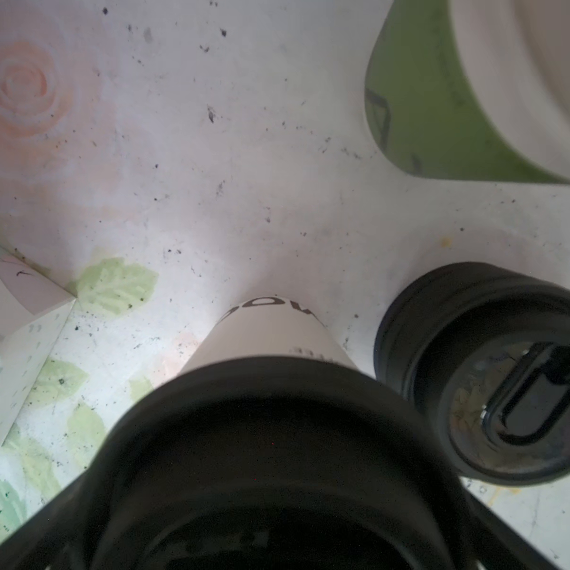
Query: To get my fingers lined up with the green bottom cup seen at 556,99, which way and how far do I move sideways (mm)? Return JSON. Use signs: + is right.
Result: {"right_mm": 43}
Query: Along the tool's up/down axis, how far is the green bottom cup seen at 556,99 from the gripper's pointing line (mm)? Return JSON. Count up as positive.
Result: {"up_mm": 91}
